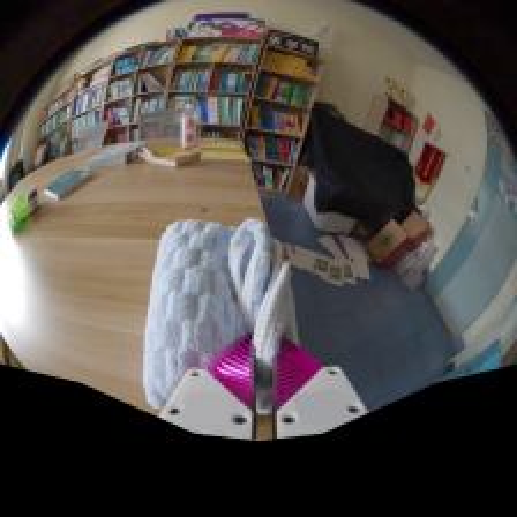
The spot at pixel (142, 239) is 0 millimeters above the table.
